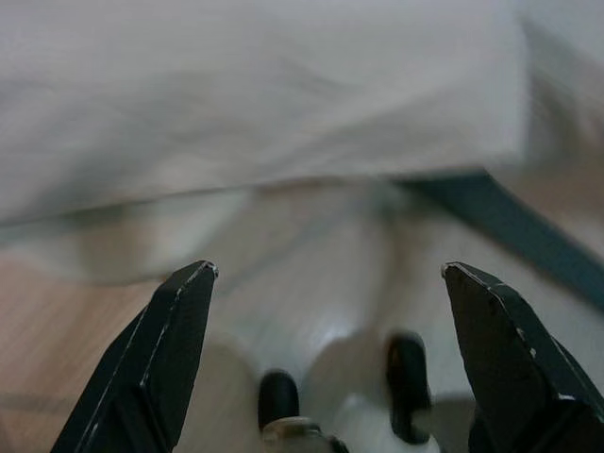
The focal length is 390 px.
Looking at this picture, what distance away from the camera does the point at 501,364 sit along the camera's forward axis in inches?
3.15

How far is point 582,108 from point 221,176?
35.7cm

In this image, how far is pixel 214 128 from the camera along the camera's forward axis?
198 millimetres

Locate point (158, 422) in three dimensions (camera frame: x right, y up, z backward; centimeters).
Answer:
(-2.8, -3.7, -7.2)

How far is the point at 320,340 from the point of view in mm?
677

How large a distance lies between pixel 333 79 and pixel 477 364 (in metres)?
0.151

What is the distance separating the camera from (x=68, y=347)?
602mm

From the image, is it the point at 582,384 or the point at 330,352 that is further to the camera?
the point at 330,352

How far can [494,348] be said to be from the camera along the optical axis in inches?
3.28

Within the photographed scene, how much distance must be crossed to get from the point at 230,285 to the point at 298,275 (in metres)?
0.120

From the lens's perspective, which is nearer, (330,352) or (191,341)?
(191,341)

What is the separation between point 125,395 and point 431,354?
2.283 ft

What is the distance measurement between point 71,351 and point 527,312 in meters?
0.691

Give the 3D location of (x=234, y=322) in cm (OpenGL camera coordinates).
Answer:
(-12.1, -16.6, -65.7)

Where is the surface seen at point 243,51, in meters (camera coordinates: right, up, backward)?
(-0.028, 0.079, -0.173)

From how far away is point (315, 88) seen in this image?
0.640ft

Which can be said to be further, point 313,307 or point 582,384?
point 313,307

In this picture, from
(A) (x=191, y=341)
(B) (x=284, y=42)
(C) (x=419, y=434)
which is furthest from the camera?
(C) (x=419, y=434)

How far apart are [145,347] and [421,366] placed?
0.649 meters

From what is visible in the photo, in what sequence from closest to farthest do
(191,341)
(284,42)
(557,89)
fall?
(191,341) → (284,42) → (557,89)

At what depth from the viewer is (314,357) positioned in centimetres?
67.0

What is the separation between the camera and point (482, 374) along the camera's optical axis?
3.43 inches

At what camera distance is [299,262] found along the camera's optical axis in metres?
0.688
